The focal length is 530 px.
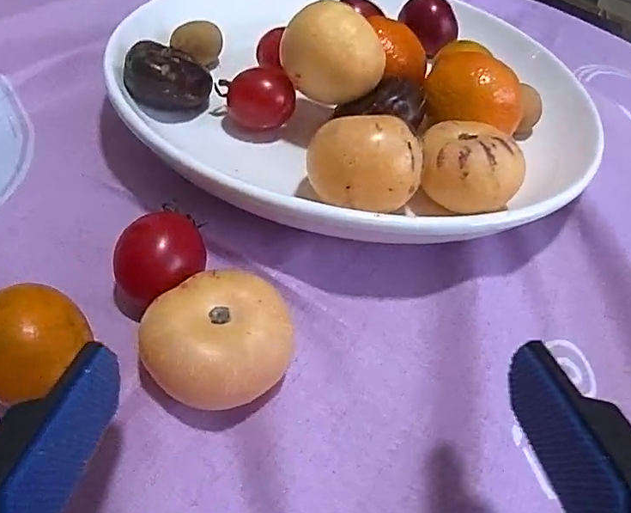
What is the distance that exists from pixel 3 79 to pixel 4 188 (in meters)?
0.079

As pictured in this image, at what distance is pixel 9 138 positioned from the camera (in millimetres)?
229

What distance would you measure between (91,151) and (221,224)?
0.081 m

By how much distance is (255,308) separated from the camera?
0.489 ft

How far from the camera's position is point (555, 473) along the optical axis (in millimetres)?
86

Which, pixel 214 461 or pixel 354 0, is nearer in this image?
pixel 214 461

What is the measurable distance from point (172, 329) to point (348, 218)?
0.211 ft

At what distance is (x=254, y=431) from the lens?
0.497 feet

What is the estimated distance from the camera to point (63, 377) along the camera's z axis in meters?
0.092

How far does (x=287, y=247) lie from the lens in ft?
0.657

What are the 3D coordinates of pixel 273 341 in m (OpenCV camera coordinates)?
(-0.012, 0.024, 0.146)

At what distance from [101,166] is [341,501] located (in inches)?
6.83

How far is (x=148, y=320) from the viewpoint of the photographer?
0.468 feet

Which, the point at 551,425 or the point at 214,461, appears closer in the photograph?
the point at 551,425

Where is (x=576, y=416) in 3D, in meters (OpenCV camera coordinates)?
(0.045, 0.028, 0.080)

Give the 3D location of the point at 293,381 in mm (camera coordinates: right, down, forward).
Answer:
(-7, 40, 165)

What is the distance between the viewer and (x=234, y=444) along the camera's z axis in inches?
5.81

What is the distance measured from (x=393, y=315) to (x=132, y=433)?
0.319 ft

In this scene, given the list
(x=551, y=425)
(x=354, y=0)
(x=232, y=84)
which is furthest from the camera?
(x=354, y=0)

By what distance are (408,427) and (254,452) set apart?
1.87 inches

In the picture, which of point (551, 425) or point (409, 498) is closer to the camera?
point (551, 425)

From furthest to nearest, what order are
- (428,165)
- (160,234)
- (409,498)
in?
(428,165) → (160,234) → (409,498)

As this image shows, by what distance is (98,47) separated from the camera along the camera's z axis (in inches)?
10.87
